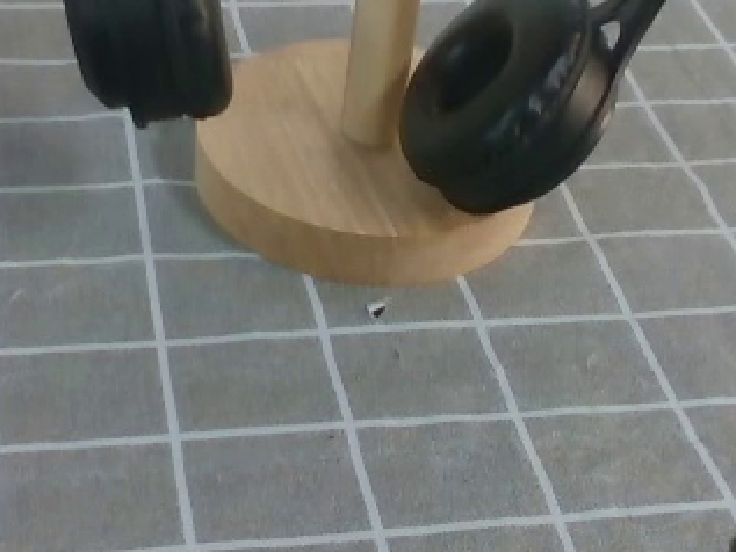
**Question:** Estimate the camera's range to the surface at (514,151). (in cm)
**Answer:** The estimated depth of the surface at (514,151) from the camera is 44.0 cm.

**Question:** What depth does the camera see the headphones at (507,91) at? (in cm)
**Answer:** The distance from the camera to the headphones at (507,91) is 43.8 cm.

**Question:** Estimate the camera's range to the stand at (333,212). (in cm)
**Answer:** From the lens, the stand at (333,212) is about 47.2 cm away.

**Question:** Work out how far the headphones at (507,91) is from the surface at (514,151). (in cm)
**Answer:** The headphones at (507,91) and the surface at (514,151) sit about 1.9 cm from each other.

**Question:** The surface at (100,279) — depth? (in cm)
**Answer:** The camera is separated from the surface at (100,279) by 46.6 cm.

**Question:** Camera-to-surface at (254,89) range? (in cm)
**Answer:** The photo places the surface at (254,89) at a depth of 52.8 cm.

